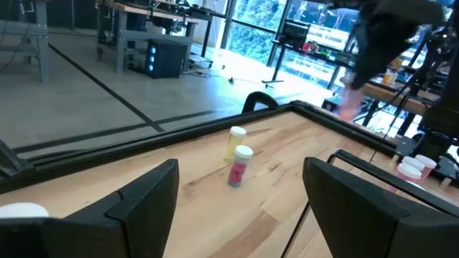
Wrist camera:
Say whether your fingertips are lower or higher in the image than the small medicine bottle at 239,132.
Lower.
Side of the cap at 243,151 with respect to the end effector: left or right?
Right.
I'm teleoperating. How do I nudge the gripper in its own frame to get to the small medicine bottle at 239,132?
Right by 0.024 meters; down by 0.099 meters; forward by 0.293 meters.
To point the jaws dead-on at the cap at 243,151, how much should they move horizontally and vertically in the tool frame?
Right by 0.027 meters; down by 0.105 meters.
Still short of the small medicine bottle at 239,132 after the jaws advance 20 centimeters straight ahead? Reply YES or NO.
YES.
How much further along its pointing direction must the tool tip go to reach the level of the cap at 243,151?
0.235 meters.
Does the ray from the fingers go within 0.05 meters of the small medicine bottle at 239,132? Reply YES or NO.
NO.
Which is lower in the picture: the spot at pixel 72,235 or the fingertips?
The spot at pixel 72,235.
